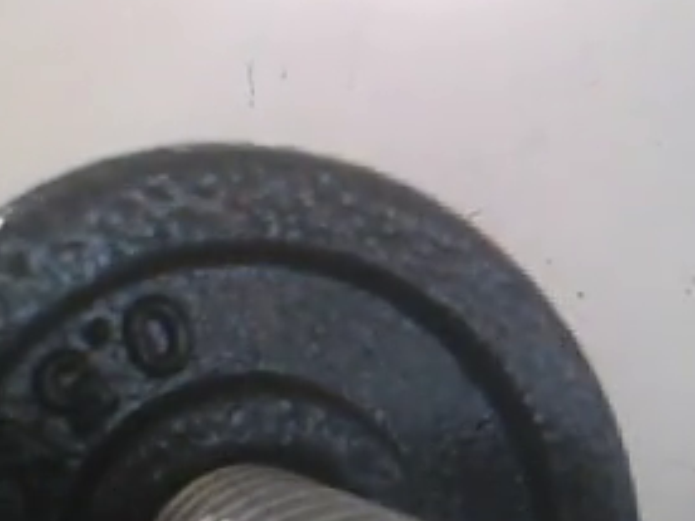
How far does the camera sit from the black plate seen at x=164, y=295? [inches]
Answer: 3.9
Tell me if point x=623, y=242 is nearer to the camera than 5 inches. True or false?
Answer: false
What's the depth to point x=648, y=313? [inches]
Answer: 8.8
Estimate depth: point x=655, y=283. [inches]
Answer: 8.9
